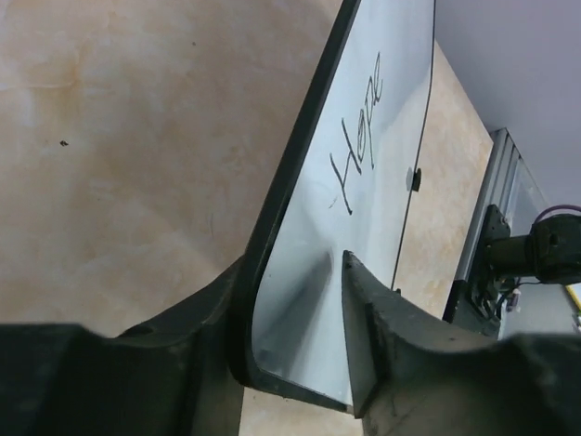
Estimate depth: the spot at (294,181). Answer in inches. Roughly 4.2 inches.
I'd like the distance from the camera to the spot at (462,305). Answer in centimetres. Roughly 50.0 centimetres.
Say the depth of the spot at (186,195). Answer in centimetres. Roughly 28.0 centimetres.
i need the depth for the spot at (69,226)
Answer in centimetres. Roughly 22.7 centimetres.
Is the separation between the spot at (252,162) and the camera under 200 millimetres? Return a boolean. False
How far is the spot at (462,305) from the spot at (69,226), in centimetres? Roughly 48.1 centimetres.
